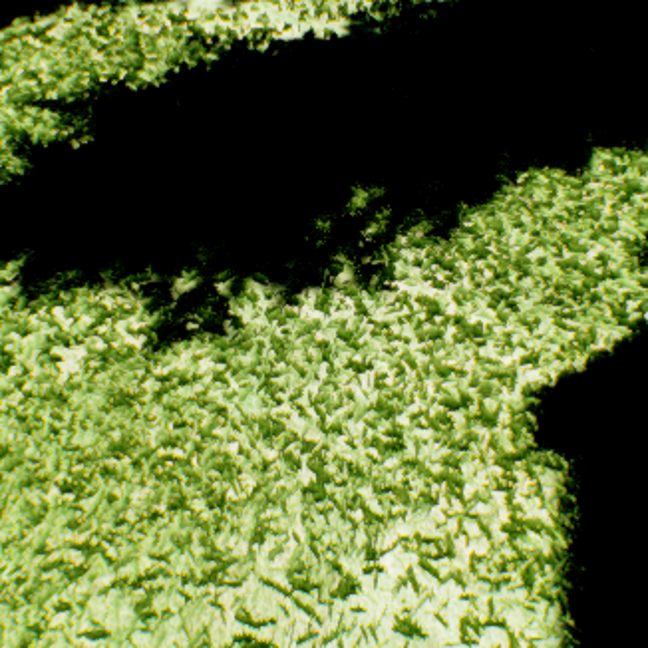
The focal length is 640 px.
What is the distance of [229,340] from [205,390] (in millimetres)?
355

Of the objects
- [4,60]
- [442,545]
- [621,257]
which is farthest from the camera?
[4,60]

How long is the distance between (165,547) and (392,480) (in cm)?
116

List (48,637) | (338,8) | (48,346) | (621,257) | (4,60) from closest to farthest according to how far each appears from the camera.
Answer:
(48,637) → (48,346) → (621,257) → (4,60) → (338,8)

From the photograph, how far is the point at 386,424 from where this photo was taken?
3.51 meters

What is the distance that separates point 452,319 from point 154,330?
1.84 meters

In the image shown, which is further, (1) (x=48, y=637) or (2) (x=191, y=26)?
(2) (x=191, y=26)

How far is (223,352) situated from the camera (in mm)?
3843

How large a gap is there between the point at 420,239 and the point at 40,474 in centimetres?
270

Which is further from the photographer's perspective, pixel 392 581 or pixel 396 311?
pixel 396 311

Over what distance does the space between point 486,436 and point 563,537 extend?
2.02 feet

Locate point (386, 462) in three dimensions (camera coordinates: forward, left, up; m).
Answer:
(3.48, -0.33, -0.71)

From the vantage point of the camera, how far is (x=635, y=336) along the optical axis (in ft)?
12.8

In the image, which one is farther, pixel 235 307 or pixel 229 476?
pixel 235 307

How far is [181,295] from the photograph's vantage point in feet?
13.4

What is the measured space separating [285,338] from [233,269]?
0.78 m

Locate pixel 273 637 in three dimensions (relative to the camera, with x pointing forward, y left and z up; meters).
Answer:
(2.91, 0.21, -1.31)

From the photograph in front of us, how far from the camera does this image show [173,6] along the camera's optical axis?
269 inches

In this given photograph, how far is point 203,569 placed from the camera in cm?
308

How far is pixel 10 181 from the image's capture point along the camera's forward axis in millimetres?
4712

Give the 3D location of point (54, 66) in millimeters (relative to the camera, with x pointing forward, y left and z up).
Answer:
(5737, 2534, 2427)

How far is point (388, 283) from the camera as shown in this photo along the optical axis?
424 cm

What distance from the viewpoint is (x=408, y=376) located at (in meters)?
3.75
